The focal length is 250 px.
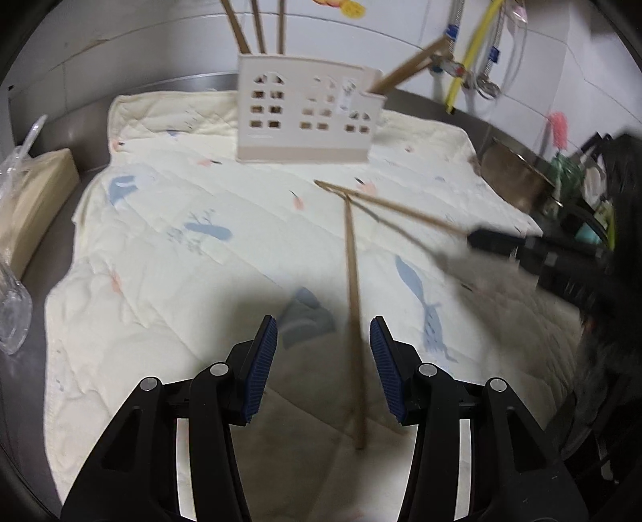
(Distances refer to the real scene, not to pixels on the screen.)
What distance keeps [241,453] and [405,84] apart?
1.917 ft

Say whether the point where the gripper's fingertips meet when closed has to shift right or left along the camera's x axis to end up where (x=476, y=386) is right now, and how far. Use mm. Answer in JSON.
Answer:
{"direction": "right", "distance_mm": 56}

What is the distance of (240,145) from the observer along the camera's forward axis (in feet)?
0.908

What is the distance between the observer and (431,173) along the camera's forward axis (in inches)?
14.78

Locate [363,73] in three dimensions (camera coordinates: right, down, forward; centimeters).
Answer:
(4.8, -22.5, 23.4)

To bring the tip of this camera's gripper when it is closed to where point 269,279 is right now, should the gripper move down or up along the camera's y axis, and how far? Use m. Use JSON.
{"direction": "up", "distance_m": 0.020}

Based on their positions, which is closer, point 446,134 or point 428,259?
point 428,259

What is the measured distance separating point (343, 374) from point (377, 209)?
182 millimetres

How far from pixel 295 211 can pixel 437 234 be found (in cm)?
15.5

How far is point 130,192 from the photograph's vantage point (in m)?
0.211

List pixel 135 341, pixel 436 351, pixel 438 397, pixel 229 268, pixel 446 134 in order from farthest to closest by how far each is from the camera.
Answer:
pixel 446 134, pixel 229 268, pixel 436 351, pixel 135 341, pixel 438 397

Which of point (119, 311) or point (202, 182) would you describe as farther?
point (202, 182)

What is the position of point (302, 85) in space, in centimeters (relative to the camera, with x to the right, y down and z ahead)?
(-2.4, -20.0, 23.2)

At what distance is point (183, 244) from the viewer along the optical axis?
0.182m

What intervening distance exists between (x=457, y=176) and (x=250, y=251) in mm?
407

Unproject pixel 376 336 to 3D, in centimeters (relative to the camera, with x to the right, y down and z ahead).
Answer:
(2.4, 3.5, 10.9)

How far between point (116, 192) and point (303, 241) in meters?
0.229

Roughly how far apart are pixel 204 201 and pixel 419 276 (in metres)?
0.217

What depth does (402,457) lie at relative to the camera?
10.2cm

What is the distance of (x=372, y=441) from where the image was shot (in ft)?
0.357

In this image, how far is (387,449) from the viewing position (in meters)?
0.106

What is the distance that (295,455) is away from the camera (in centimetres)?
9.8

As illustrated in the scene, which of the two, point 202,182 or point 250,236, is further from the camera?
point 202,182

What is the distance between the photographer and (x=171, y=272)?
161 mm

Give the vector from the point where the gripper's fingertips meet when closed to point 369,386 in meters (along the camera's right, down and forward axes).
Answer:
(0.028, 0.041, 0.002)

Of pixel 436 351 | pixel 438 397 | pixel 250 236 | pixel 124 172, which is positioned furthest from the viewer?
pixel 124 172

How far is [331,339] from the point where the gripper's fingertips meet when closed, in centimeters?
2.7
